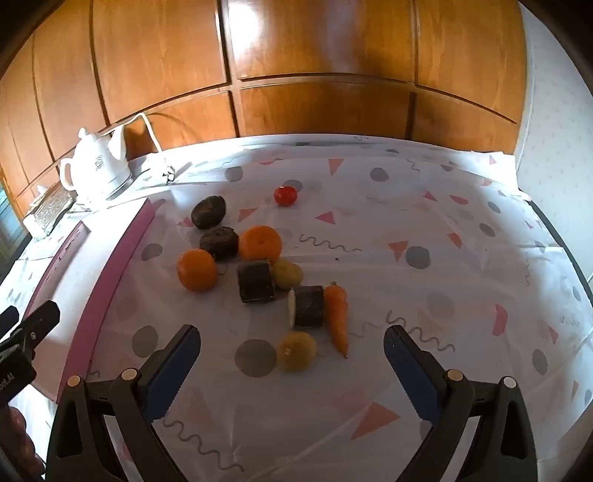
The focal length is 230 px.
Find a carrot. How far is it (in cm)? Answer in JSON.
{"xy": [334, 295], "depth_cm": 17.4}
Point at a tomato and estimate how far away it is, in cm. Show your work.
Position in the image: (285, 196)
Edges: (274, 196), (297, 196)
Apparent size = 297 - 274 = 23 px
Real size ~ 3.0 cm
Distance = focal length * real size / apparent size = 230 * 3.0 / 23 = 30.0 cm
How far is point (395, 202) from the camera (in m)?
0.29
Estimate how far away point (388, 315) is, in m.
0.17
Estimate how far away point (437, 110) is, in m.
0.35
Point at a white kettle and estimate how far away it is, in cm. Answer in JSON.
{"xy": [106, 176], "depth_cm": 35.0}
